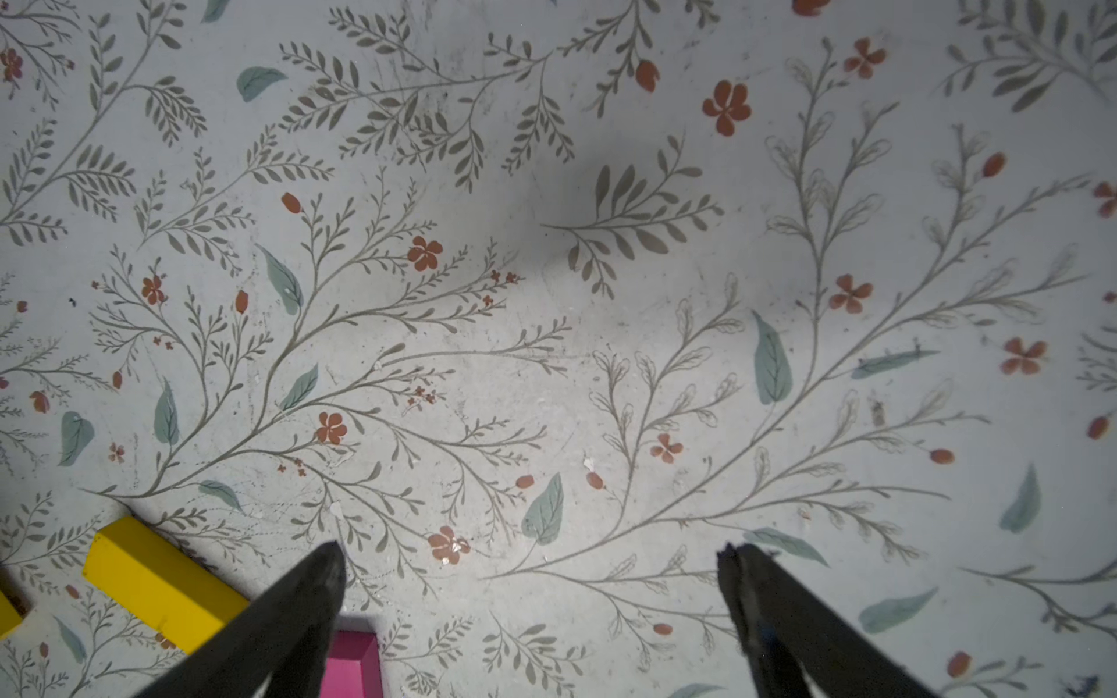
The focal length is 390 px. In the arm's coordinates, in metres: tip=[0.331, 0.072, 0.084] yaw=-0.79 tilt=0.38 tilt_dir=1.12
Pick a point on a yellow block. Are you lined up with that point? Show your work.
Yellow block: pixel (137, 568)
Going straight down, the gripper lands at: (568, 448)
Offset right in the picture ≈ -0.210 m
Offset up in the picture ≈ -0.064 m
Picture right, in the arm's axes = (cos(yaw), sin(yaw)) = (cos(-0.79), sin(-0.79)) = (0.704, -0.710)
Picture up, in the arm's axes = (-sin(yaw), cos(yaw)) = (0.710, 0.704)
Move = offset right · picture right + offset up · picture up = -0.210 · (0.704, -0.710) + (-0.064) · (0.710, 0.704) = (-0.193, 0.104) m
Target = tip + move = (0.331, 0.072) + (-0.193, 0.104) = (0.138, 0.176) m
Distance to move = √((-0.193)² + 0.104²) = 0.219 m
Lined up (within 0.02 m)? 0.219 ≥ 0.02, so no
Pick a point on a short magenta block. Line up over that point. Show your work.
Short magenta block: pixel (355, 660)
Going straight down, the gripper lands at: (568, 448)
Offset right in the picture ≈ -0.099 m
Offset up in the picture ≈ -0.098 m
Picture right, in the arm's axes = (cos(yaw), sin(yaw)) = (cos(-0.79), sin(-0.79)) = (0.704, -0.710)
Picture up, in the arm's axes = (-sin(yaw), cos(yaw)) = (0.710, 0.704)
Move = offset right · picture right + offset up · picture up = -0.099 · (0.704, -0.710) + (-0.098) · (0.710, 0.704) = (-0.139, 0.001) m
Target = tip + move = (0.331, 0.072) + (-0.139, 0.001) = (0.192, 0.073) m
Distance to move = √((-0.139)² + 0.001²) = 0.139 m
Lined up to begin with (within 0.02 m)? 0.139 ≥ 0.02, so no
